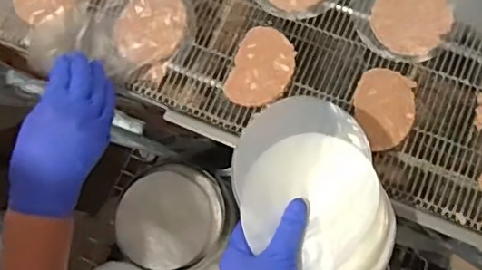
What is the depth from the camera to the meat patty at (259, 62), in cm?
61.5
